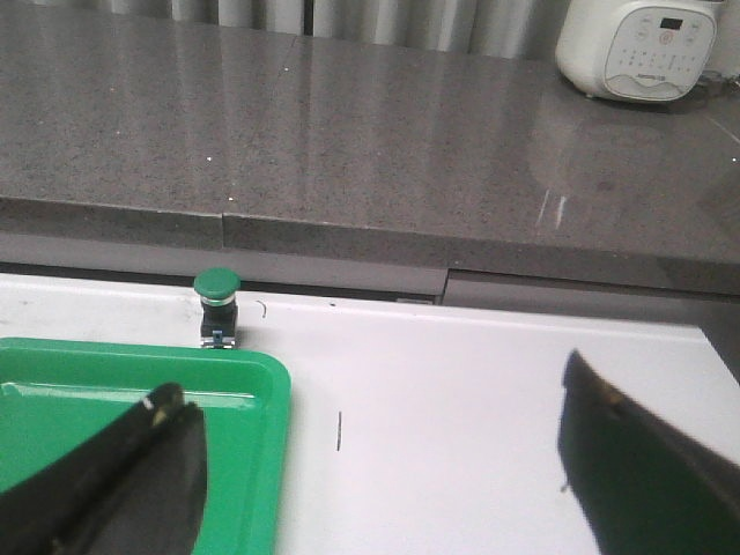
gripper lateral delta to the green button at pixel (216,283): 133mm left
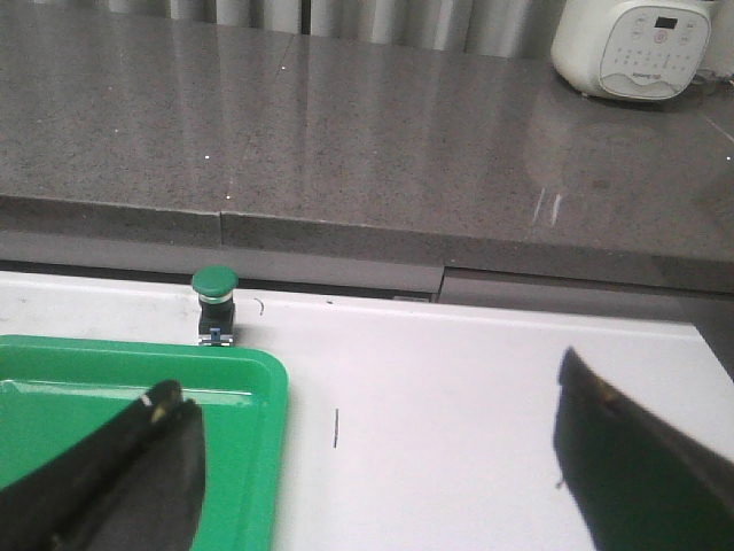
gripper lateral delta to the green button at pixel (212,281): 134mm left
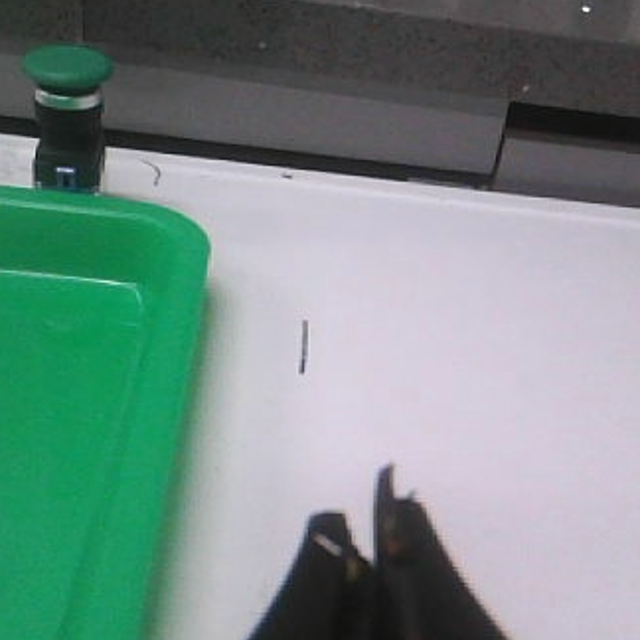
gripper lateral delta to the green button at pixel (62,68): 128mm left
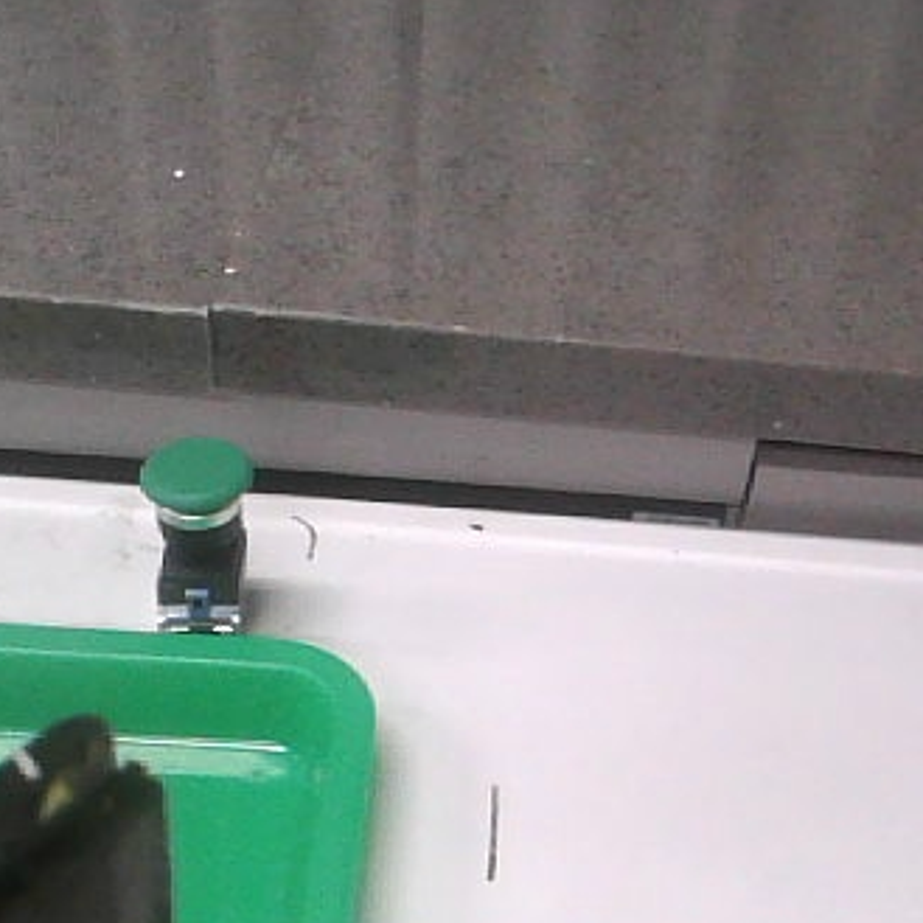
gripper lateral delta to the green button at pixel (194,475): 133mm left
